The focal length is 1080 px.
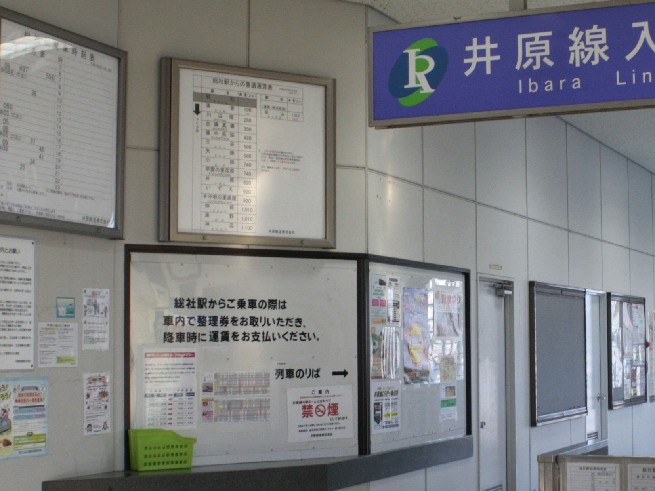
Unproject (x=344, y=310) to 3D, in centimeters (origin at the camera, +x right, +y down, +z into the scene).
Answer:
(10, 35, 580)

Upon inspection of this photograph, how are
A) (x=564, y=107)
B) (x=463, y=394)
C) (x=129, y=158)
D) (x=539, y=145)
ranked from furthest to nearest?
(x=539, y=145), (x=463, y=394), (x=129, y=158), (x=564, y=107)

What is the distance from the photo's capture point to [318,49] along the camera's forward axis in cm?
587

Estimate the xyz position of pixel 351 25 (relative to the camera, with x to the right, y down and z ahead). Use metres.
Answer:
(0.14, -1.22, 5.99)

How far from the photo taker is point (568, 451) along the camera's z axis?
5.70 meters

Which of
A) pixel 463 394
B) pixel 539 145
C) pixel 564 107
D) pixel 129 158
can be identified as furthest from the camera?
pixel 539 145

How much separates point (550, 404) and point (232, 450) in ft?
11.8

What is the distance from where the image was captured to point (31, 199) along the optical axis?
186 inches

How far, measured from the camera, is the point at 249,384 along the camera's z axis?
5.50 metres

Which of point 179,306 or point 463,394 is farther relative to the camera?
point 463,394

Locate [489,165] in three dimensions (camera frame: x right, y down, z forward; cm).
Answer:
(114, -56, 754)

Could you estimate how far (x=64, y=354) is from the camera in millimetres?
4900

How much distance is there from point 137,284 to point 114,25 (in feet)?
4.13

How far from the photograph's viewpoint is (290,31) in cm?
581

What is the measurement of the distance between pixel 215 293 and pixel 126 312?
0.46m

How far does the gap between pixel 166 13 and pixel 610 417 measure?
606 centimetres

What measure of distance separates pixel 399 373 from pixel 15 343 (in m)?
2.28

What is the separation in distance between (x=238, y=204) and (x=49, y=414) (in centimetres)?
139

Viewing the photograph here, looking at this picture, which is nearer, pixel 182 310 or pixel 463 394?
pixel 182 310

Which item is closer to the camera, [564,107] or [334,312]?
[564,107]

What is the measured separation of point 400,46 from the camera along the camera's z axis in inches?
158

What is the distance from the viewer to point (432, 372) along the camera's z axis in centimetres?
647

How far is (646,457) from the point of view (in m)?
5.23
